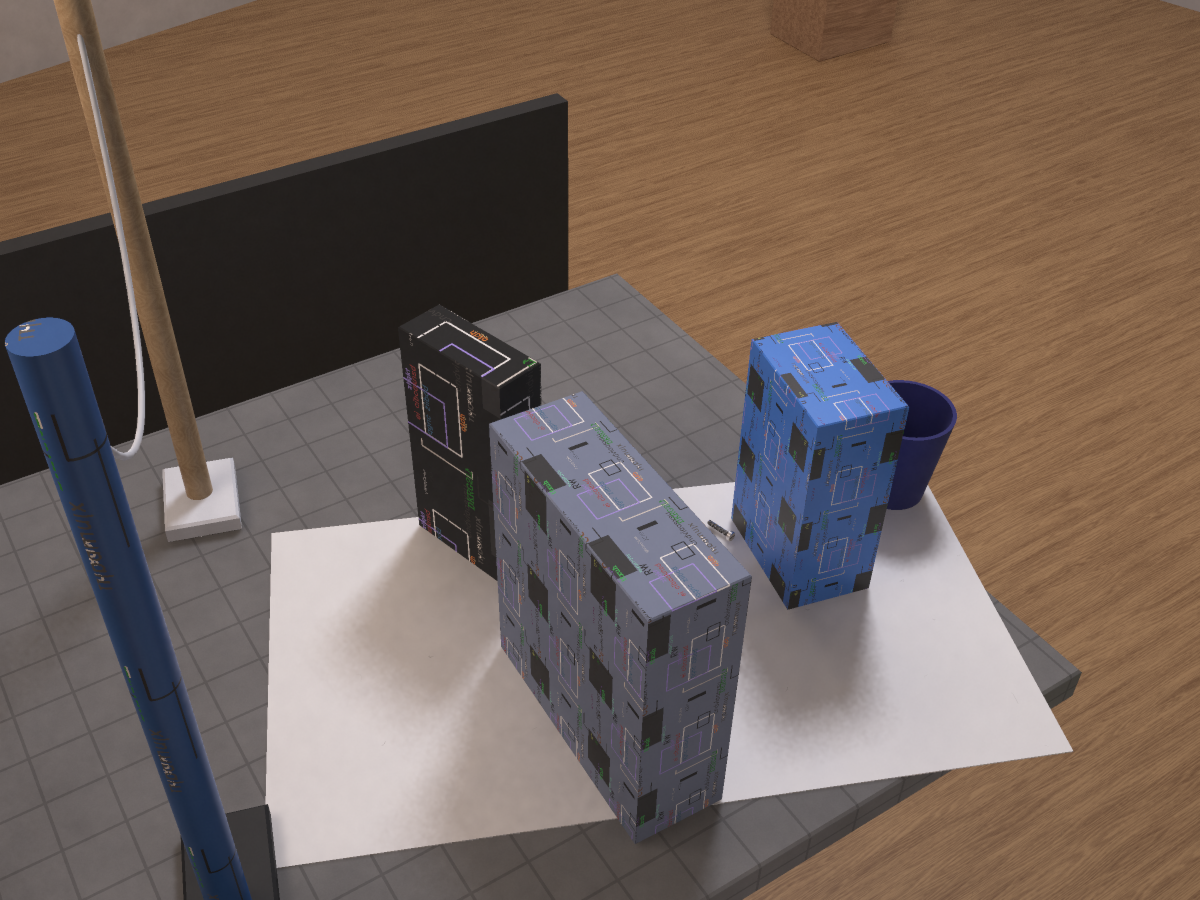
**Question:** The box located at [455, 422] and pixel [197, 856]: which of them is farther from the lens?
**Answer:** the box located at [455, 422]

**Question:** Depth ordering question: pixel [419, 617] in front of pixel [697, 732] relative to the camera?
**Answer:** no

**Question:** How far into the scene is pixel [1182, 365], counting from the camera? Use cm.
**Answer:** about 249.6 centimeters

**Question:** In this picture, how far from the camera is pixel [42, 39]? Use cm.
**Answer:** about 337.7 centimeters

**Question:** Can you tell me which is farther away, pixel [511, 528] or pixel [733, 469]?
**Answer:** pixel [733, 469]

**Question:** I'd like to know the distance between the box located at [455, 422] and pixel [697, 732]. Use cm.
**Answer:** about 26.4 centimeters

